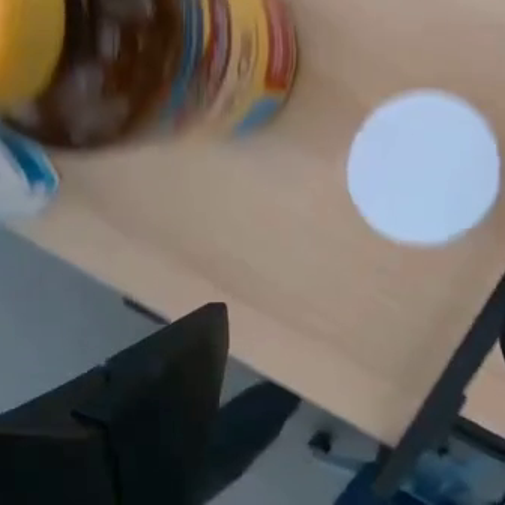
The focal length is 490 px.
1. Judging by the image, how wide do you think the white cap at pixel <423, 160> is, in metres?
~0.044 metres.
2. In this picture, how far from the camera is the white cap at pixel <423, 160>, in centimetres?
~14.1 centimetres.
